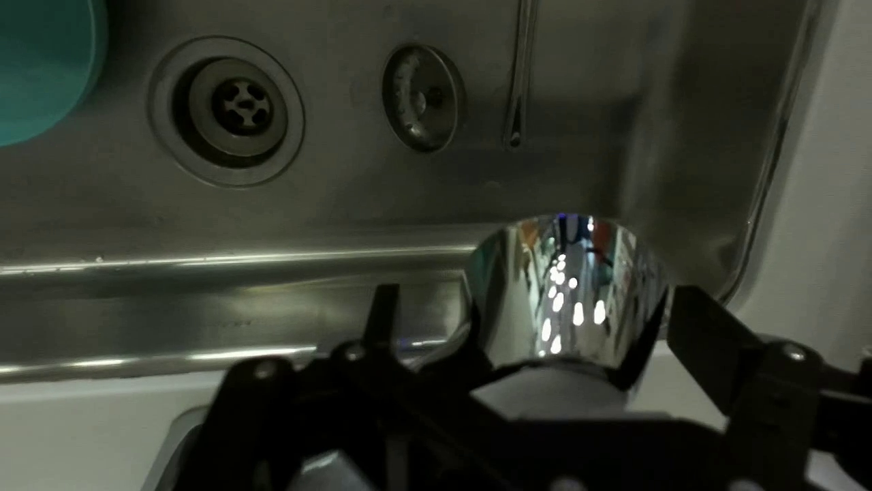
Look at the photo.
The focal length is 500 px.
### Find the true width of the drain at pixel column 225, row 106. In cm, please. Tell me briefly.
About 11.2 cm, judging by the image.

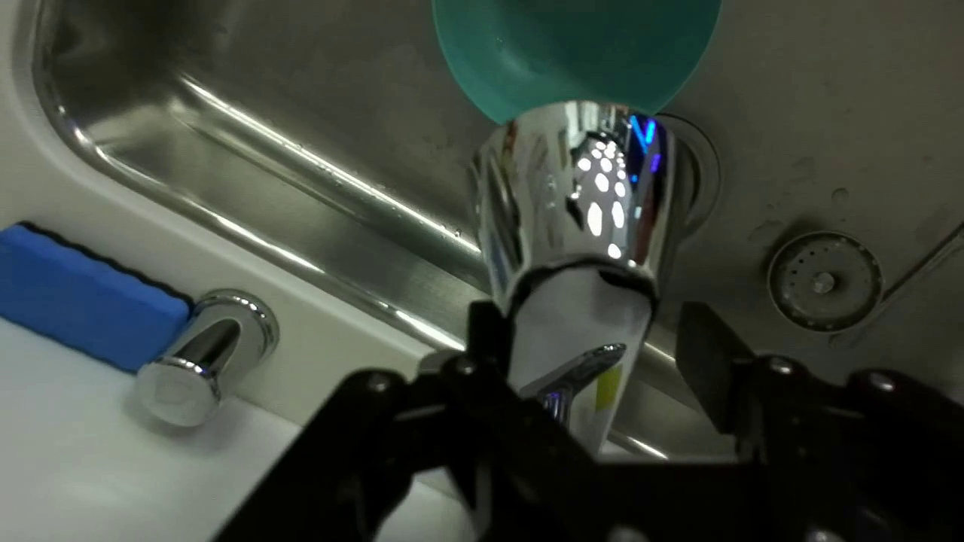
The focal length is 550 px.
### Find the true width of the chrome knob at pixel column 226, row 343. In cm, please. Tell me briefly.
About 4.0 cm, judging by the image.

